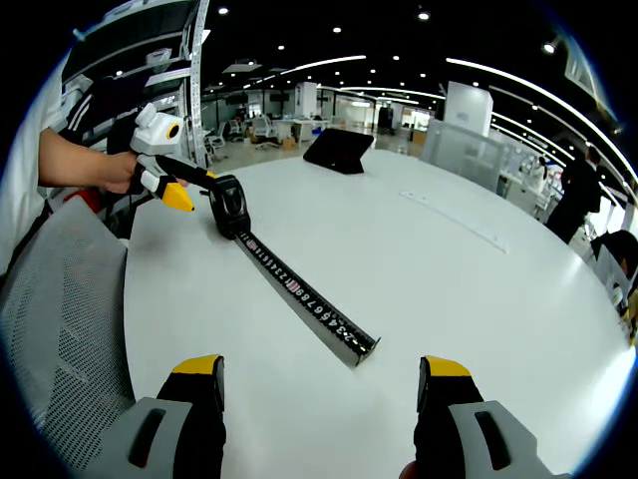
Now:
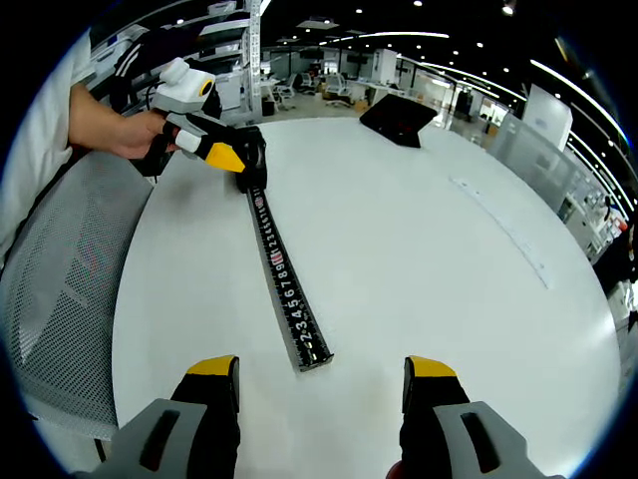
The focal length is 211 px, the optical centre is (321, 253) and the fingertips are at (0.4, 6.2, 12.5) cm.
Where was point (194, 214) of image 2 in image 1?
[187, 262]
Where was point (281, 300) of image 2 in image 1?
[315, 317]
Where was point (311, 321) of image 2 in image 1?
[348, 324]
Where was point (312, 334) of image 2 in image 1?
[353, 333]
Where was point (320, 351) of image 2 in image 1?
[366, 343]
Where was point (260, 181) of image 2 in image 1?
[245, 225]
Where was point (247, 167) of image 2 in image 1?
[232, 212]
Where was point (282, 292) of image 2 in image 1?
[312, 311]
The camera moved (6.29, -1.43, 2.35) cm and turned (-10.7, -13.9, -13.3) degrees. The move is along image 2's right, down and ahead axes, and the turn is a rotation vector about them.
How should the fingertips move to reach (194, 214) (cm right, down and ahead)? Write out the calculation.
In image 1: (187, 262)
Lens distortion: noticeable, but triangulation still works here
Corrected for the turn = (187, 262) rotated by (10.7, 13.9, 13.3) degrees = (254, 201)
Parallax in x = 254 - 194 = 60 px
Pixels from centre = 254 - 321 = -67 px
Depth = (focal length · move right - pixels from centre · move ahead) / parallax = (211 · 6.29 - (-67) · 2.35) / 60 = (1327.19 - (-157.45)) / 60 = 1484.64 / 60 = 24.7 cm
Right of the camera ≈ -17.3 cm
Down from the camera ≈ -5.5 cm
From the fingertips = (right, down, depth) - fingertips = (-17.3, -5.5, 24.7) - (0.4, 6.2, 12.5) = (-17.7, -11.7, 12.2) cm
Between the fingers? no
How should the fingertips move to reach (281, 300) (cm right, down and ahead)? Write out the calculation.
In image 1: (315, 317)
Lens distortion: small
Corrected for the turn = (315, 317) rotated by (10.7, 13.9, 13.3) degrees = (356, 280)
Parallax in x = 356 - 281 = 75 px
Pixels from centre = 356 - 321 = 35 px
Depth = (focal length · move right - pixels from centre · move ahead) / parallax = (211 · 6.29 - 35 · 2.35) / 75 = (1327.19 - 82.25) / 75 = 1244.94 / 75 = 16.6 cm
Right of the camera ≈ -3.3 cm
Down from the camera ≈ 3.8 cm
From the fingertips = (right, down, depth) - fingertips = (-3.3, 3.8, 16.6) - (0.4, 6.2, 12.5) = (-3.7, -2.4, 4.1) cm
Between the fingers? no
